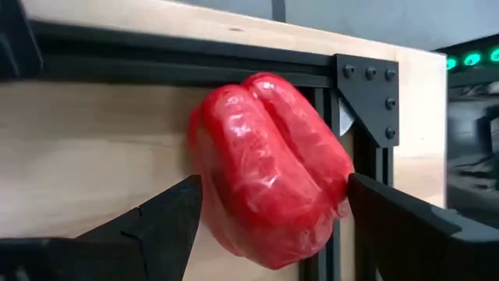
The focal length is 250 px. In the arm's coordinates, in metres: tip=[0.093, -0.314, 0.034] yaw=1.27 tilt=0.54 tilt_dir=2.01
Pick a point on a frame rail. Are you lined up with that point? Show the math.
Frame rail: at (172, 66)
Spot straight below the gripper: (278, 183)
Gap right in the picture ≈ -0.040 m
Gap up in the picture ≈ 0.055 m
Picture right, in the arm's axes = (cos(yaw), sin(yaw)) = (cos(1.27), sin(1.27)) = (0.296, 0.955)
Picture up, in the arm's axes = (-sin(yaw), cos(yaw)) = (-0.955, 0.296)
Move = gap right · picture right + gap up · picture up = -0.040 · (0.296, 0.955) + 0.055 · (-0.955, 0.296) = (-0.064, -0.022) m
New position = tip + move = (0.093, -0.314) + (-0.064, -0.022) = (0.029, -0.336) m
Distance to move = √((-0.064)² + (-0.022)²) = 0.068 m
Lined up (within 0.02 m)? 0.068 ≥ 0.02, so no
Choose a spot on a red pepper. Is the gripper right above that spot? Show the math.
Red pepper: at (268, 168)
Spot straight below the gripper: (278, 183)
Gap right in the picture ≈ -0.010 m
Gap up in the picture ≈ 0.008 m
Picture right, in the arm's axes = (cos(yaw), sin(yaw)) = (cos(1.27), sin(1.27)) = (0.296, 0.955)
Picture up, in the arm's axes = (-sin(yaw), cos(yaw)) = (-0.955, 0.296)
Move = gap right · picture right + gap up · picture up = -0.010 · (0.296, 0.955) + 0.008 · (-0.955, 0.296) = (-0.011, -0.007) m
New position = tip + move = (0.093, -0.314) + (-0.011, -0.007) = (0.082, -0.321) m
Distance to move = √((-0.011)² + (-0.007)²) = 0.013 m
Lined up (within 0.02 m)? 0.013 < 0.02, so yes
